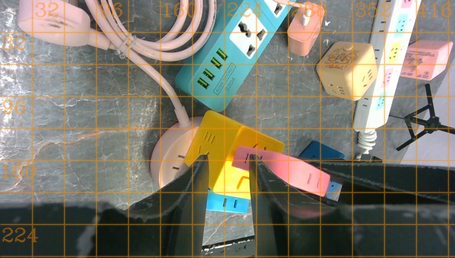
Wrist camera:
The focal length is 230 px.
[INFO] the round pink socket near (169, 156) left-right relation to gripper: left
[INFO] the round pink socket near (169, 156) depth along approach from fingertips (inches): 2
